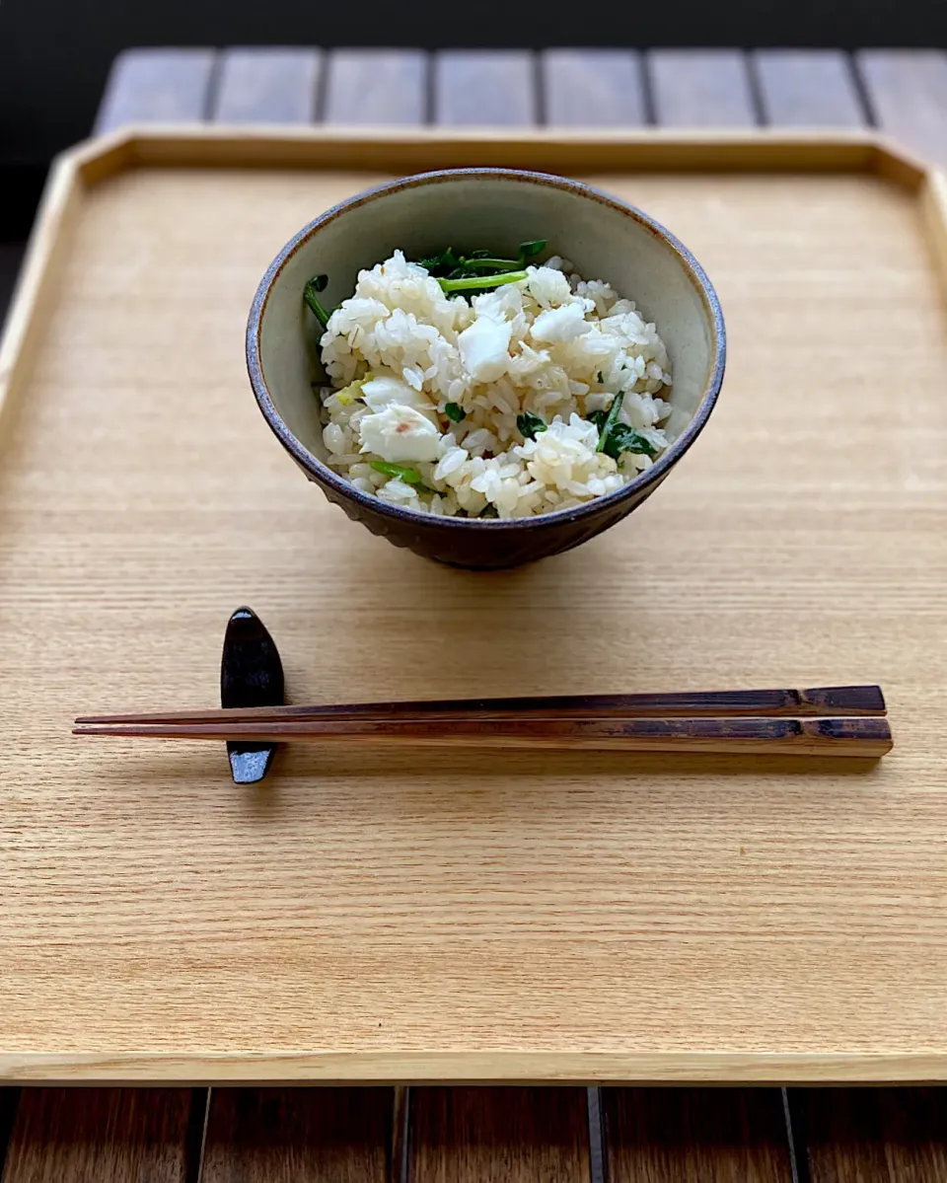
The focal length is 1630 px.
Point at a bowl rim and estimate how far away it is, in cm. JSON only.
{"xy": [487, 524], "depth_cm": 43.4}
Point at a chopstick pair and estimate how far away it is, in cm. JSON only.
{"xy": [552, 721], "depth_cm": 46.9}
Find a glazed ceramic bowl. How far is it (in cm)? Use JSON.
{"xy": [468, 229], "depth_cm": 49.9}
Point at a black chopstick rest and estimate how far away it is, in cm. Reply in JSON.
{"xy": [250, 688], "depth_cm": 47.8}
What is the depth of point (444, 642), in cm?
49.5
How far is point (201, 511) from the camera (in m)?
0.52
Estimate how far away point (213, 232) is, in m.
0.59
